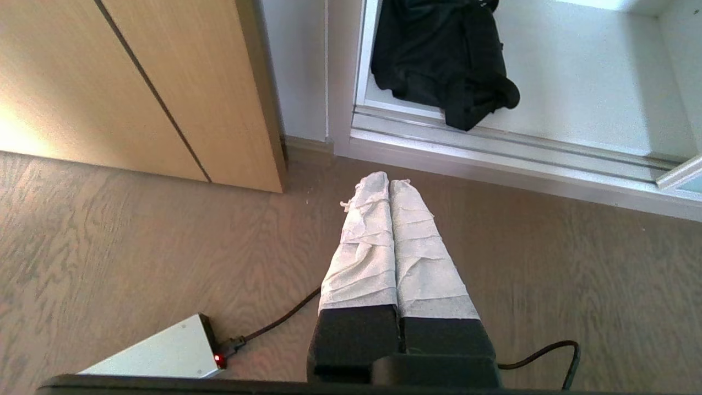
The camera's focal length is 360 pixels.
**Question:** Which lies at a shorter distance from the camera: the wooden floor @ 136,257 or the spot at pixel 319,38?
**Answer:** spot at pixel 319,38

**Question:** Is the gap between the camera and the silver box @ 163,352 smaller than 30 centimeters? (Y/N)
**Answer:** N.

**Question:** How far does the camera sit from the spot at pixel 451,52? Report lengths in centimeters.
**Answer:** 77

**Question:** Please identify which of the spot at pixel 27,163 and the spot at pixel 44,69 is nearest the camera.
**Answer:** spot at pixel 44,69

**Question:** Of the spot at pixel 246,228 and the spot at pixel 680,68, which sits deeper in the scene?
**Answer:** spot at pixel 680,68

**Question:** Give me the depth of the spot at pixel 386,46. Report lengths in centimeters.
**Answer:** 76

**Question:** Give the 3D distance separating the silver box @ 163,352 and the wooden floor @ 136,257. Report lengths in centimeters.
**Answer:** 22

